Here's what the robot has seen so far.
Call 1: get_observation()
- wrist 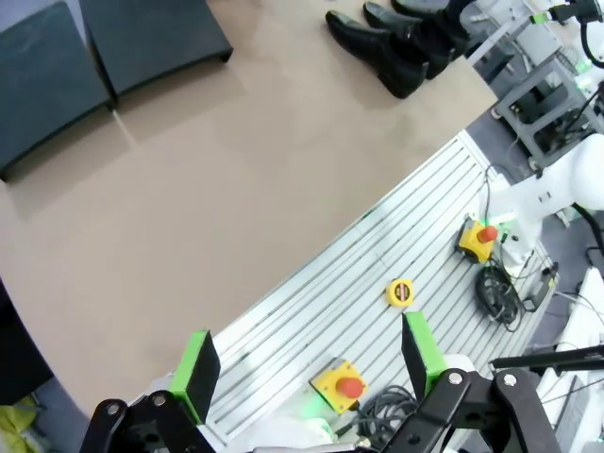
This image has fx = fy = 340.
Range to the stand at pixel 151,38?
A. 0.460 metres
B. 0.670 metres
A
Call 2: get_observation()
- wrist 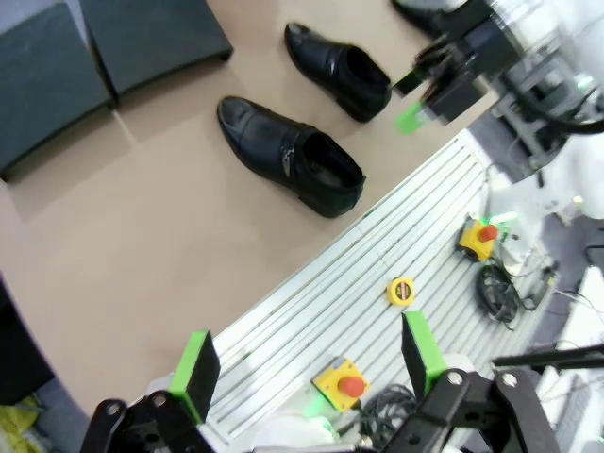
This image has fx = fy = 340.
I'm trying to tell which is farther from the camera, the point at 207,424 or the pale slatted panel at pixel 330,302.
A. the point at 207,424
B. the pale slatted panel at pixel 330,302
B
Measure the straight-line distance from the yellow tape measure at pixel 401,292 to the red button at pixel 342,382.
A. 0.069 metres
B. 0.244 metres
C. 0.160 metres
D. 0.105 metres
B
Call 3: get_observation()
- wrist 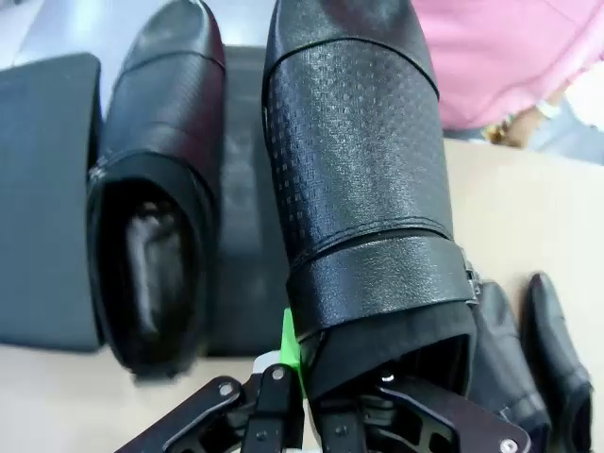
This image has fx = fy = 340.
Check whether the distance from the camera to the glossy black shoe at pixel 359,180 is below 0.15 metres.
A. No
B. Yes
B
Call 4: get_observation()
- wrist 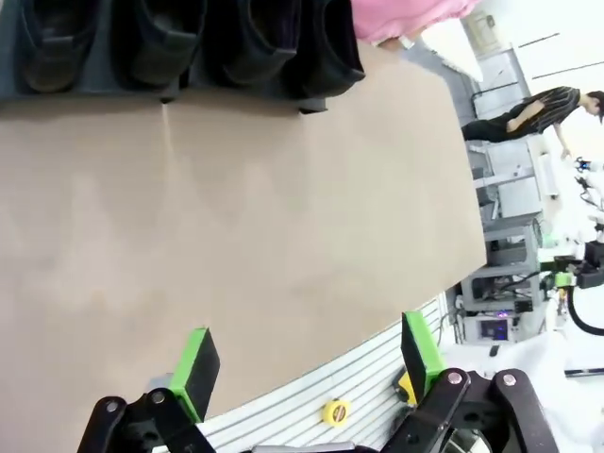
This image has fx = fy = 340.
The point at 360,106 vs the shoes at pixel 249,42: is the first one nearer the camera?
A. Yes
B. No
B
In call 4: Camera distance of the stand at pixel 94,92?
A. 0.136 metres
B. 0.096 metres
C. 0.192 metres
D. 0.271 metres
D
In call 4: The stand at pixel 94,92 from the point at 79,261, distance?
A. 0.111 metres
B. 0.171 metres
B
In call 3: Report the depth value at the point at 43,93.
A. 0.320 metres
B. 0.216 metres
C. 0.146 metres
B
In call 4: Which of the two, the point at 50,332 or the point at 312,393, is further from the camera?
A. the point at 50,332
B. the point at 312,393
B
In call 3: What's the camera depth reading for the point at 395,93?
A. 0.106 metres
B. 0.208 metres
A
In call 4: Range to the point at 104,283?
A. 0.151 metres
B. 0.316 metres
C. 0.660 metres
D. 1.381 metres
B
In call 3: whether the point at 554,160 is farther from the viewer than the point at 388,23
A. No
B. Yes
B
